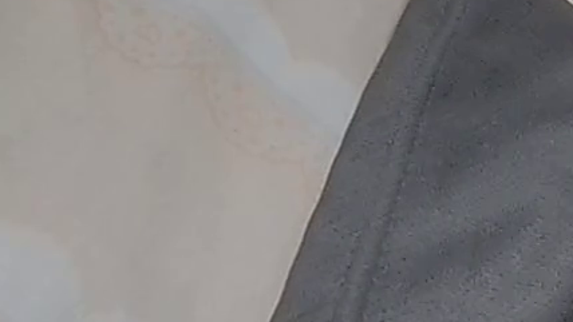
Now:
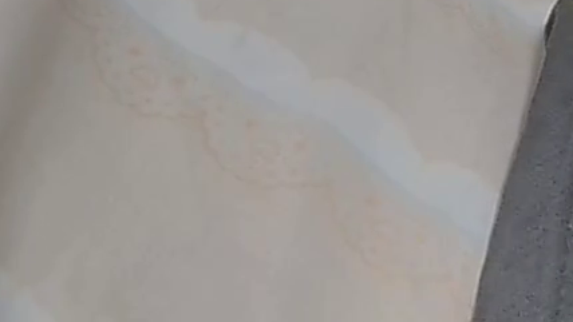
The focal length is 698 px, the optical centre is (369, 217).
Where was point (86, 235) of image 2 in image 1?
out of view
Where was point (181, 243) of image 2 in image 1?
[65, 108]
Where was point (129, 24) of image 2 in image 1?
out of view
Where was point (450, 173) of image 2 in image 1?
[316, 71]
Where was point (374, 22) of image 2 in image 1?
out of view
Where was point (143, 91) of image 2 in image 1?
out of view
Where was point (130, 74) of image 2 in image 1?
out of view
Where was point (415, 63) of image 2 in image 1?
out of view
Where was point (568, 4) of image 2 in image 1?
out of view
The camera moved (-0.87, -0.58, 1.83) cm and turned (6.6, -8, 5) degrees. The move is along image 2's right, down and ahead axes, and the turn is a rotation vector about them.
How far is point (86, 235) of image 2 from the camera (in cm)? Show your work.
In image 1: out of view, so can't triangulate
Depth ≈ 11.1 cm
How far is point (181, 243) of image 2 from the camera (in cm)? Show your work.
In image 1: (65, 108)
Lens distortion: too large to triangulate
Depth ≈ 11.6 cm
